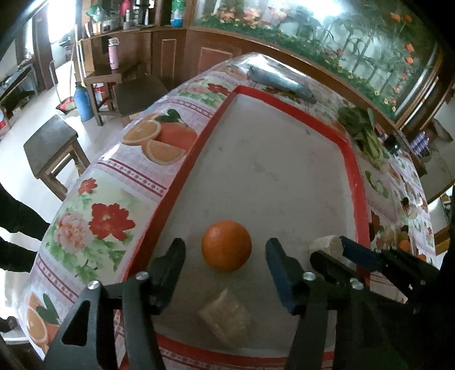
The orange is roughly 3.3 centimetres across.
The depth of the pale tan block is 8.7 centimetres.
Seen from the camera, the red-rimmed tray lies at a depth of 18.2 centimetres.
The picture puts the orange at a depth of 10.3 centimetres.
